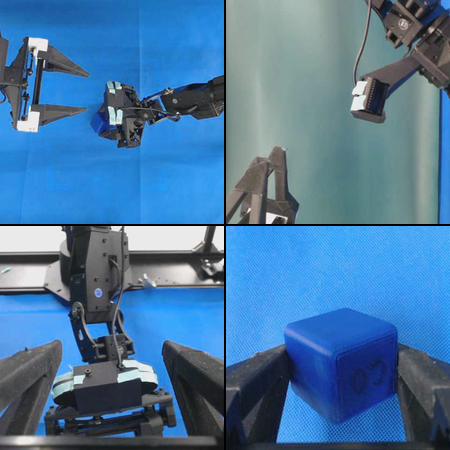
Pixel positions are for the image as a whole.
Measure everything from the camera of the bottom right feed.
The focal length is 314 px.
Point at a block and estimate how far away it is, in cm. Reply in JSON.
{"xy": [330, 339], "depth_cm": 12.6}
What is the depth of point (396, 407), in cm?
17.1
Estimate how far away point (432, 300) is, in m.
0.191
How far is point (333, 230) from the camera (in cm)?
20.7
